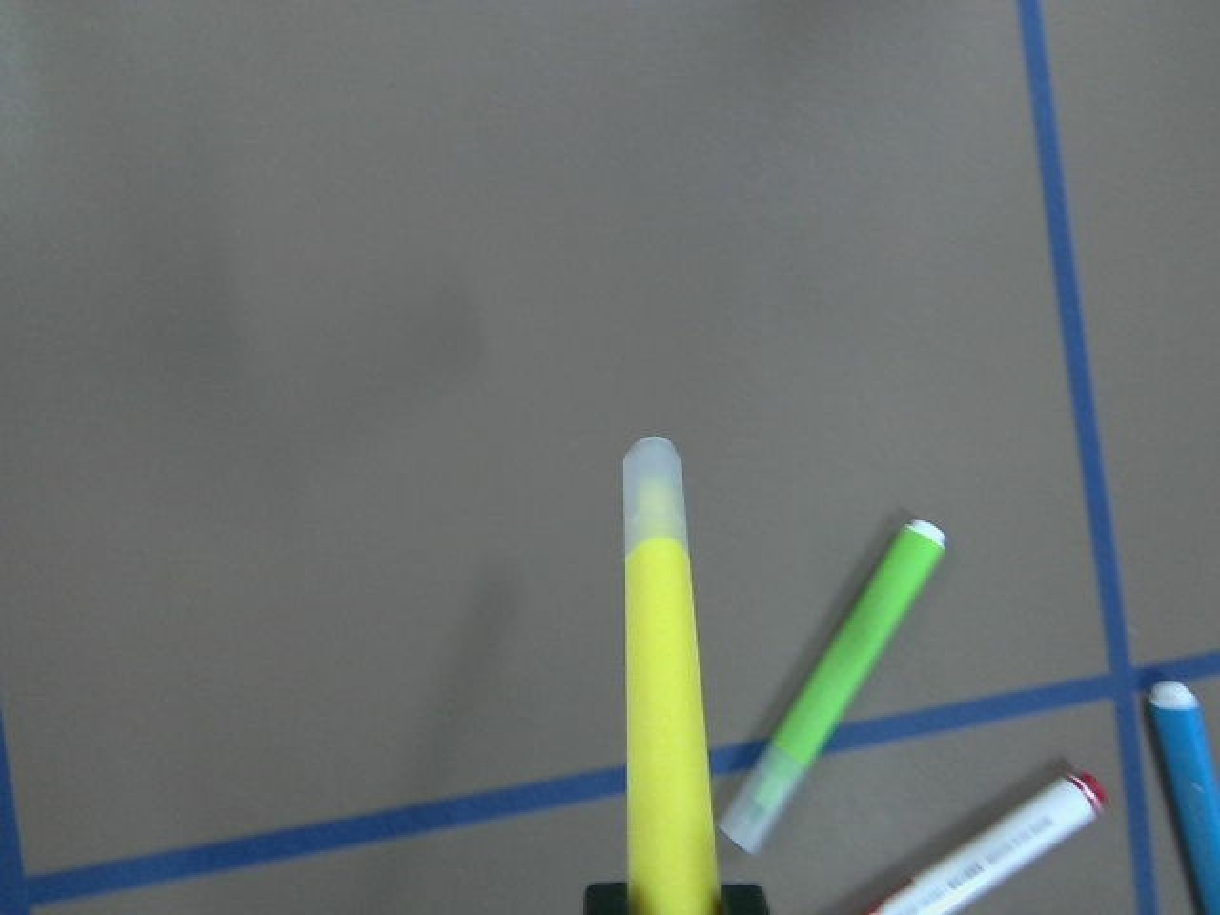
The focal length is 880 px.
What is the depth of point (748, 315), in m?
0.337
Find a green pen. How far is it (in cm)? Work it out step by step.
Pixel: (917, 551)
Edges: (735, 841), (933, 524)
Size in the image = √((933 − 735)² + (841 − 524)²) = 374 px
True size ≈ 14.0 cm
Distance = focal length × true size / size in the image = 880 × 14.0 / 374 = 32.9 cm
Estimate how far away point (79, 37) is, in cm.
29.5
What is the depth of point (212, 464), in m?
0.302
